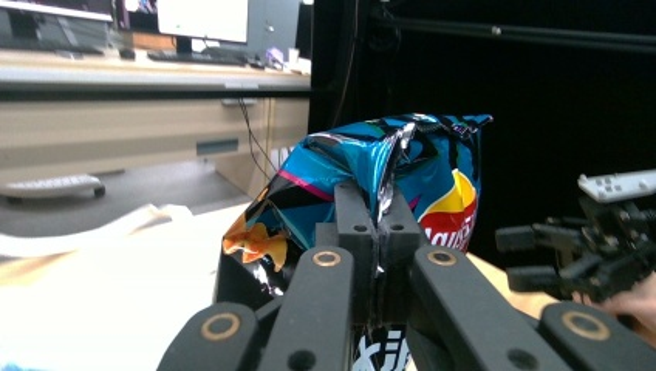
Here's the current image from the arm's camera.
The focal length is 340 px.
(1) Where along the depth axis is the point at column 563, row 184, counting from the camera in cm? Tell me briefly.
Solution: It's roughly 113 centimetres from the lens.
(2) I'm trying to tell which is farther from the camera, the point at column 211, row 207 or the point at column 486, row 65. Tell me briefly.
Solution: The point at column 211, row 207 is further.
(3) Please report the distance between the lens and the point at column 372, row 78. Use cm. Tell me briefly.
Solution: Maybe 159 centimetres.
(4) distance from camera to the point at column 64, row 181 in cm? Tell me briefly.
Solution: Its depth is about 159 centimetres.
